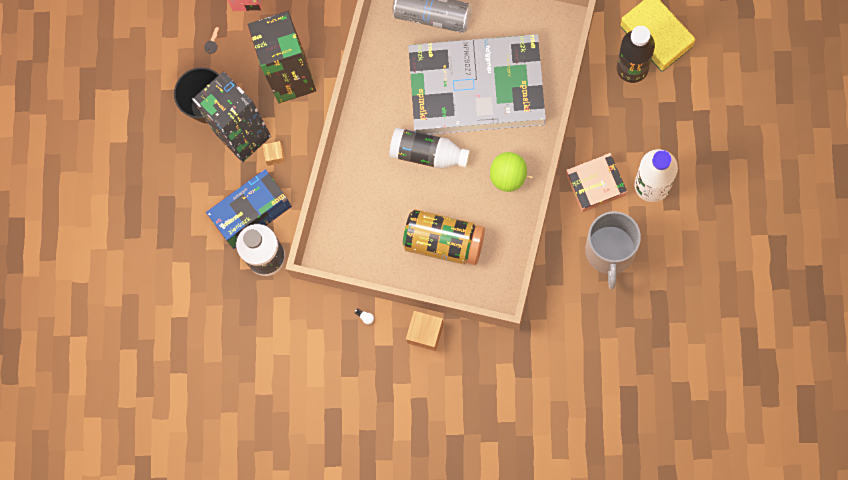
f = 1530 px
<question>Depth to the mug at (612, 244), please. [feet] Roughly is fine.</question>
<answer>~9 ft.</answer>
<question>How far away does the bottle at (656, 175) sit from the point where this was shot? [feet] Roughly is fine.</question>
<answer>~8 ft.</answer>
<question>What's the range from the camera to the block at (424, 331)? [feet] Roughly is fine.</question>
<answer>~8 ft.</answer>
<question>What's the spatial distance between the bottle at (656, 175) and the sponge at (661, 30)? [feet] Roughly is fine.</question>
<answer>~1 ft.</answer>
